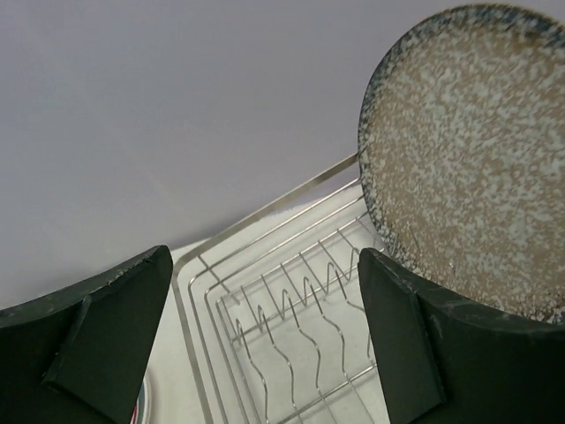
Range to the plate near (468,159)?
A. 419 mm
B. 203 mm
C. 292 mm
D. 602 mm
C.
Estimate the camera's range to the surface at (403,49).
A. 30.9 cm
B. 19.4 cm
A.
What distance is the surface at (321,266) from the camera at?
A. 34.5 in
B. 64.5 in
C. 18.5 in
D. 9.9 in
C.
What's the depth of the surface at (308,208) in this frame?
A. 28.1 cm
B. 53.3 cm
B.
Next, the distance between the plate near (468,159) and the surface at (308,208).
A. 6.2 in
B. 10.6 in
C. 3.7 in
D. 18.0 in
B.
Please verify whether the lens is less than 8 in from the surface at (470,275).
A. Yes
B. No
B.
